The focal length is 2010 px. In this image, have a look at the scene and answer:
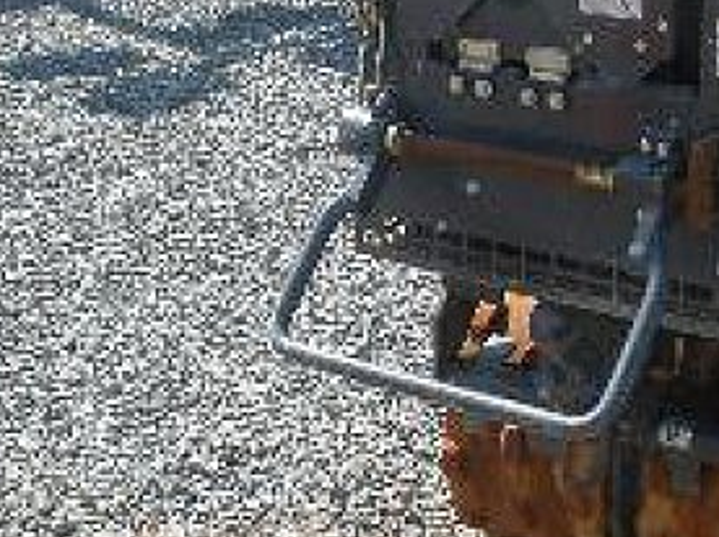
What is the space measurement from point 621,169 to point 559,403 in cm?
77

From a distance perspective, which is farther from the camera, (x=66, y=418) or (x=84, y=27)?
(x=84, y=27)

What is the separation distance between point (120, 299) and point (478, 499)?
2422 millimetres

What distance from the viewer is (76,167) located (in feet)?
28.9

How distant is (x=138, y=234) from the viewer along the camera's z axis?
7881mm

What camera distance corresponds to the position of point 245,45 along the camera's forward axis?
1097 centimetres

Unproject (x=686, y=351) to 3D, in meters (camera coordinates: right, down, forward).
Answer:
(0.77, 0.20, 4.76)

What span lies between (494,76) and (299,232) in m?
3.60

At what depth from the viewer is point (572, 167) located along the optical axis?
4.24m

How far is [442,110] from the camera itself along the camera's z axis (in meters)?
4.51

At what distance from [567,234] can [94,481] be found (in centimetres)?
201

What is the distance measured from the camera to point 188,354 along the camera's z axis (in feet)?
21.9

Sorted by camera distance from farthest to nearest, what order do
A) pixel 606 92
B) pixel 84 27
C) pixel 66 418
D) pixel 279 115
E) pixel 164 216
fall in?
pixel 84 27
pixel 279 115
pixel 164 216
pixel 66 418
pixel 606 92

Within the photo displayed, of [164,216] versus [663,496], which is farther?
[164,216]

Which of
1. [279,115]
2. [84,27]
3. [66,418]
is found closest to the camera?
[66,418]

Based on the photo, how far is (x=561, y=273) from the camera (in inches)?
174

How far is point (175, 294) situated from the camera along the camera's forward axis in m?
7.22

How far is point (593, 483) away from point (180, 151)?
4514 mm

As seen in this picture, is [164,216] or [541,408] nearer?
[541,408]

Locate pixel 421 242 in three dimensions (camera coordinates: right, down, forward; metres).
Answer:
(0.14, -0.06, 4.65)

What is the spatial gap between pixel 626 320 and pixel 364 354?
2.32 meters

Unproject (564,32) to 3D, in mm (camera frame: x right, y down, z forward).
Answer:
(433, -499, 4233)

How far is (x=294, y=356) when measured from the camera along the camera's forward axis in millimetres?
4532
